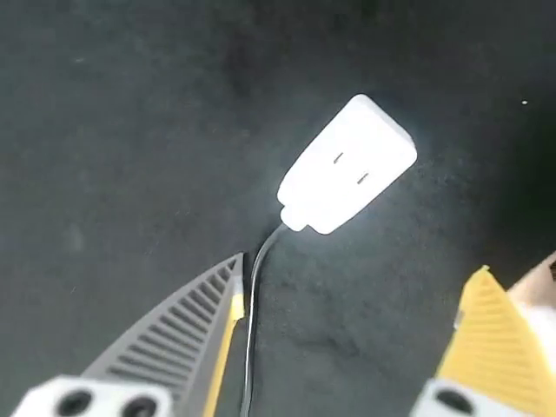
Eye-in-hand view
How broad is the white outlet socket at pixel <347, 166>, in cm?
3.2 cm
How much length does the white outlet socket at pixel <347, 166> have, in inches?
2.4 in
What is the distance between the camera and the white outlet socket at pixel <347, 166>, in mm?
146 mm
